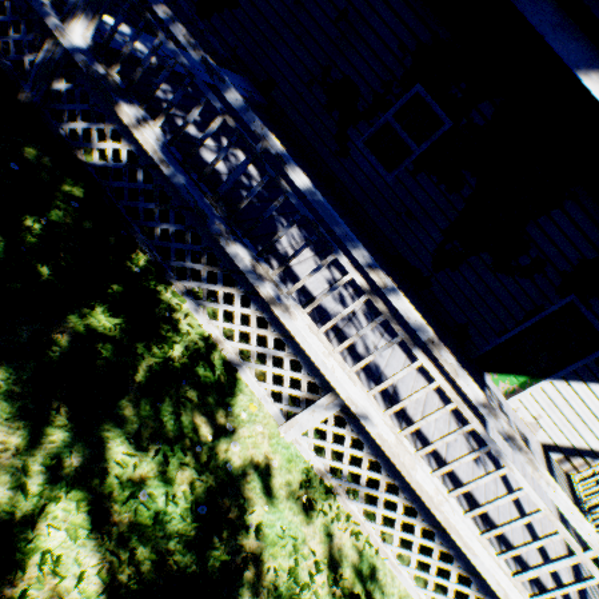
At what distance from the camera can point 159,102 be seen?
5.41 metres

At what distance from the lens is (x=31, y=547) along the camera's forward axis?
2672 millimetres

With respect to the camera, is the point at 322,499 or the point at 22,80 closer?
the point at 322,499

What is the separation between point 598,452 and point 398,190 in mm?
6534

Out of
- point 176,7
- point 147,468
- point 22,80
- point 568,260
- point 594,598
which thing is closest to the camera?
point 147,468

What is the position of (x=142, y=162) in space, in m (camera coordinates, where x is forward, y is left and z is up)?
(4.84, 1.78, 1.58)

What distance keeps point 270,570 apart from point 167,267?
3.28 meters

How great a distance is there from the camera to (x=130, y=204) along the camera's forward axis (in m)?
5.03

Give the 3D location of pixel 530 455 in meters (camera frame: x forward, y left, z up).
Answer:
(4.00, -2.16, -1.45)

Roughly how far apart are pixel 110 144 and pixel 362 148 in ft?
17.1

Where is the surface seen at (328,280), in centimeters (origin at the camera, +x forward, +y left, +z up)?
(590, -42, 28)

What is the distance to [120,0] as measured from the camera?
955 cm

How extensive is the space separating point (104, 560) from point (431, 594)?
365 cm

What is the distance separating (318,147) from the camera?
8926 mm

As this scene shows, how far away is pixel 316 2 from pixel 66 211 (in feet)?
22.1

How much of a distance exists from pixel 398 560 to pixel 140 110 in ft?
19.0

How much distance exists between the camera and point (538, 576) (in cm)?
512

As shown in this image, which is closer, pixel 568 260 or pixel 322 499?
pixel 322 499

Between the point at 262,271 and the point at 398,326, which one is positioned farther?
the point at 262,271

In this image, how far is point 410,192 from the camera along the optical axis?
846cm

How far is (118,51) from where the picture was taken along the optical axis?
528 centimetres

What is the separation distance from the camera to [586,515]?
760 cm

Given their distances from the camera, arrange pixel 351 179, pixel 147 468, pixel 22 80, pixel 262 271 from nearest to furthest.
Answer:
pixel 147 468, pixel 262 271, pixel 22 80, pixel 351 179
